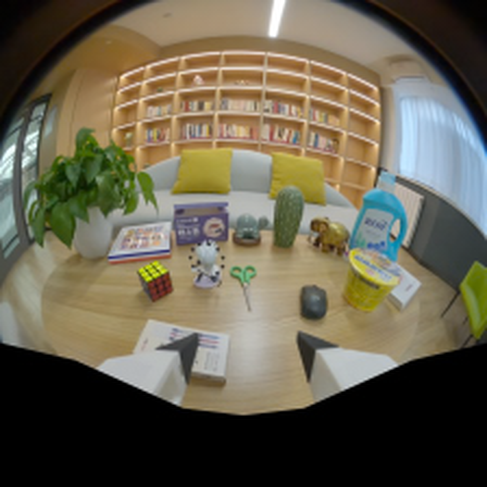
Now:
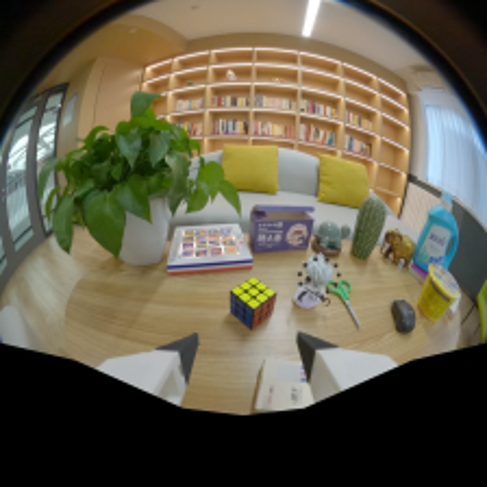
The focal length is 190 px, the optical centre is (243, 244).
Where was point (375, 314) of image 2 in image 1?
[276, 297]
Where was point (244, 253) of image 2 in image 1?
[165, 245]
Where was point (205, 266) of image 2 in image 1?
[134, 256]
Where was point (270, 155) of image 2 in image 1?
[223, 157]
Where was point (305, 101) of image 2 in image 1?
[270, 101]
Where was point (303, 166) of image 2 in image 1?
[257, 165]
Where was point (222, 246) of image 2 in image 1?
[151, 240]
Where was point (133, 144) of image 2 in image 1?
[76, 171]
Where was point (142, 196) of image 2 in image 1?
[83, 205]
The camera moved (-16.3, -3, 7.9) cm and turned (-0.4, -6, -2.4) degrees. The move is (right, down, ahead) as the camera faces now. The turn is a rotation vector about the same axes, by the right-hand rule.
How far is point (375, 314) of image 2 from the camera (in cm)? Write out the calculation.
Same point in image 1: (276, 297)
Lens distortion: too large to triangulate
Depth by eye ≈ 29.8 cm
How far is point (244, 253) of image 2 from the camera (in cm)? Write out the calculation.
Same point in image 1: (165, 245)
Lens distortion: too large to triangulate
Depth by eye ≈ 43.1 cm
